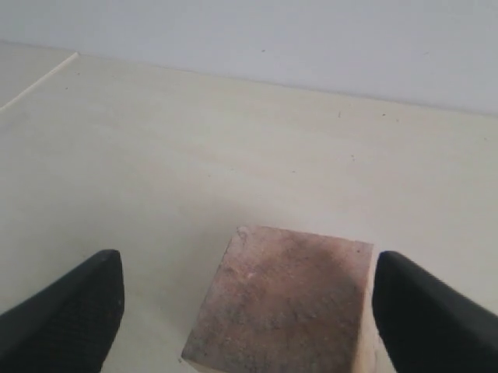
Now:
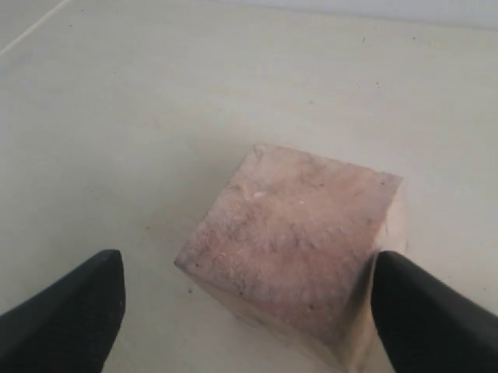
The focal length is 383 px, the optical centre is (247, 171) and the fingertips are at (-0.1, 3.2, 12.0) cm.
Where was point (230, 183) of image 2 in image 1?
[222, 266]
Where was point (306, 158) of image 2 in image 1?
[287, 235]
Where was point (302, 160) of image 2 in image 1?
[284, 237]
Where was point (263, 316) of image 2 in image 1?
out of view
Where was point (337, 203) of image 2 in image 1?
[324, 274]
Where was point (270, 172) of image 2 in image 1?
[257, 252]
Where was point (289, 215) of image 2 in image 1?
[283, 291]
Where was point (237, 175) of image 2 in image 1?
[227, 258]
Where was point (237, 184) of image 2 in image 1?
[229, 267]
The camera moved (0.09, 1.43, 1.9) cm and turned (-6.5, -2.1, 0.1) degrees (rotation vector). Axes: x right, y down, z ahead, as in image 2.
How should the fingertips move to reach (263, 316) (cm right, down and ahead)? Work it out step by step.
Same point in image 1: out of view, so can't triangulate
Estimated depth ≈ 12.4 cm
Right of the camera = (x - centre x) · depth / focal length = (263 - 247) · 12.4 / 383 = 0.5 cm
Down from the camera = (y - centre y) · depth / focal length = (316 - 171) · 12.4 / 383 = 4.7 cm
Offset = (right, down, depth) - fingertips = (0.5, 4.7, 12.4) - (-0.1, 3.2, 12.0) = (0.6, 1.5, 0.4) cm
Would closing now pinch that exact spot? maybe
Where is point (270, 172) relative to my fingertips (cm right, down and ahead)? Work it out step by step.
Same point in image 1: (257, 252)
Lens distortion: small
With the camera's turn undone = (257, 252) rotated by (6.5, 2.1, -0.1) degrees = (271, 208)
Parallax in y = 208 - 172 = 36 px
Pixels from centre = 208 - 171 = 37 px
Depth = (focal length · move down - pixels from centre · move ahead) / parallax = (383 · 1.43 - 37 · 1.9) / 36 = (547.69 - 70.3) / 36 = 477.39 / 36 = 13.3 cm
Right of the camera = (x - centre x) · depth / focal length = (270 - 247) · 13.3 / 383 = 0.8 cm
Down from the camera = (y - centre y) · depth / focal length = (172 - 171) · 13.3 / 383 = 0.0 cm
Offset = (right, down, depth) - fingertips = (0.8, 0.0, 13.3) - (-0.1, 3.2, 12.0) = (0.9, -3.2, 1.3) cm
Would closing now pinch that exact spot? no
